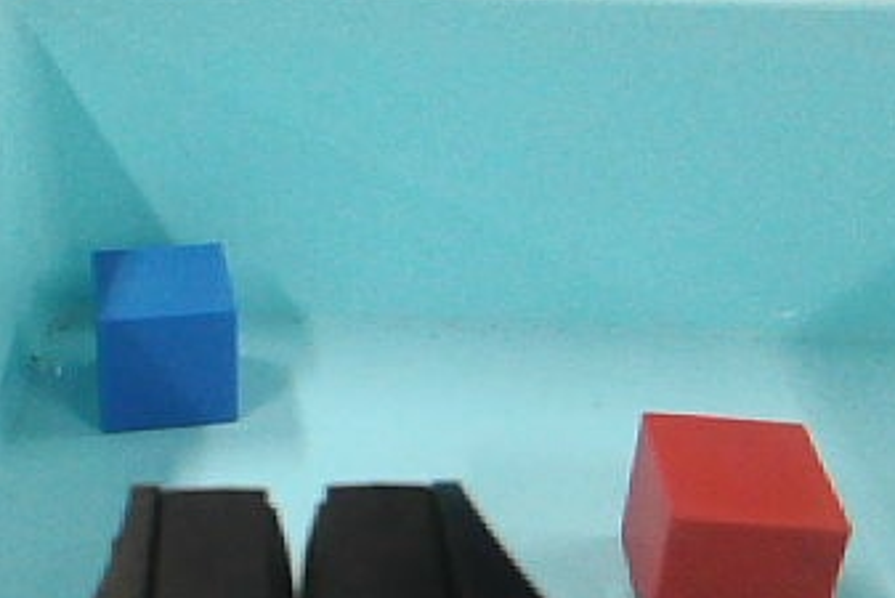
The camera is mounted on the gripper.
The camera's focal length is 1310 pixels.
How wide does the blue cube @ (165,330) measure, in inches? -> Close to 1.4 inches.
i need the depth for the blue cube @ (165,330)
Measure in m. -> 0.323 meters from the camera.
